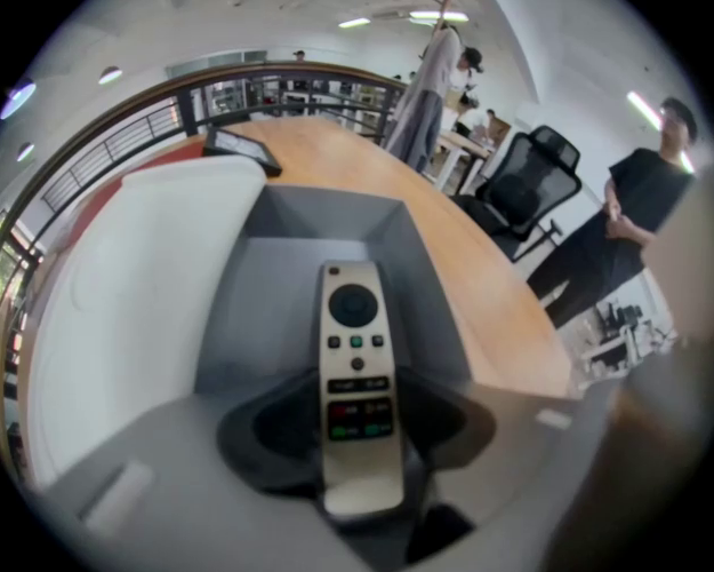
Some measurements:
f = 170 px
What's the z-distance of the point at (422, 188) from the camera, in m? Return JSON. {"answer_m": 0.27}
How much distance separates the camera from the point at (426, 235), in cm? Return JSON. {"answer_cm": 20}
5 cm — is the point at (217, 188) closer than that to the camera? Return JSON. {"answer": false}
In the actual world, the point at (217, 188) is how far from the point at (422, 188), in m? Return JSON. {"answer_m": 0.30}
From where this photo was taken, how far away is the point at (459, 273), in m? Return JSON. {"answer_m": 0.18}
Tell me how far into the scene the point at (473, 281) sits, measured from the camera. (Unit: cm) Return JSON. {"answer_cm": 18}
